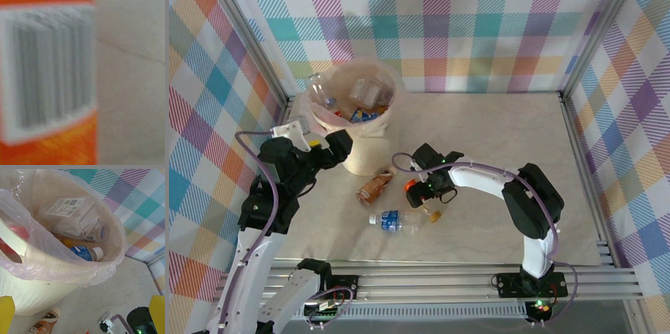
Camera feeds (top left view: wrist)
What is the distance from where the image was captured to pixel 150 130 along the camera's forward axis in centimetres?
11.5

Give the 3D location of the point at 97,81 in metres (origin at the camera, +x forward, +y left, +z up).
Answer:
(0.114, -0.005, 0.000)

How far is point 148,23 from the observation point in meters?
0.110

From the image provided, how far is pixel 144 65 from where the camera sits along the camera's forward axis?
0.112 meters

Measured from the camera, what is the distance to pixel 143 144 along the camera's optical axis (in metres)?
0.116

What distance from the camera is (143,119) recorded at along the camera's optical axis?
0.377ft

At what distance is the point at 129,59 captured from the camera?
11.2 cm

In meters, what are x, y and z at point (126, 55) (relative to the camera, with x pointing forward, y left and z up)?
(0.112, -0.014, 0.009)

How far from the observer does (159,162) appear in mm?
117

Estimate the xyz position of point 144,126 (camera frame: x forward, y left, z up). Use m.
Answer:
(0.115, -0.021, -0.015)

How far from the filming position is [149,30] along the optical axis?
0.111 meters

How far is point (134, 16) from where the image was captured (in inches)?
4.34
